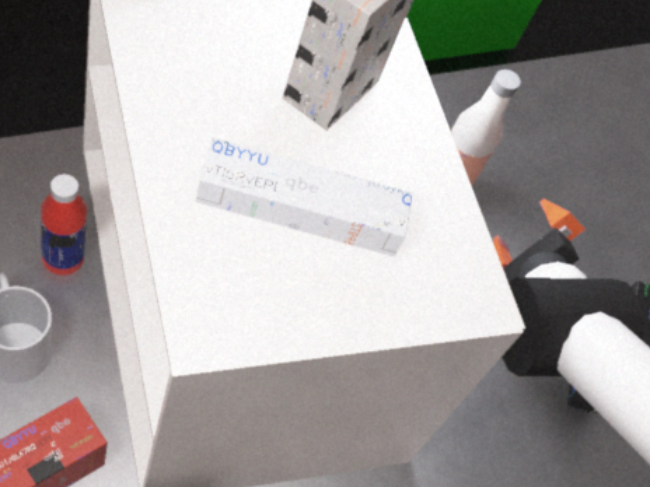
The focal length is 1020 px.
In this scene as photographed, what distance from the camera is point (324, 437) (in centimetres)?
105.3

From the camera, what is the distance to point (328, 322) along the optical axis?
88.6 cm

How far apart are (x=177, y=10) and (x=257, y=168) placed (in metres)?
0.234

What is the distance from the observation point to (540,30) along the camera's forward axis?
8.778 feet

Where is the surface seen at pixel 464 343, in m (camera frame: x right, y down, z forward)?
(0.123, 0.089, 0.917)

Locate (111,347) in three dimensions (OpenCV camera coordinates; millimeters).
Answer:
(-254, 124, 1194)

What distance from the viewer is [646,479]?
126.9 cm

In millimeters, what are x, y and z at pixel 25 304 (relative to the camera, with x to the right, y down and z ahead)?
(-342, 70, 1139)

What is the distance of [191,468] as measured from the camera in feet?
3.408

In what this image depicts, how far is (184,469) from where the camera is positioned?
1.037m

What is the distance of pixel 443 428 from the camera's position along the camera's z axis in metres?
1.241

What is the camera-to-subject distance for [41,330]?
1.176 m

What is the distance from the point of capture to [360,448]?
1115 mm
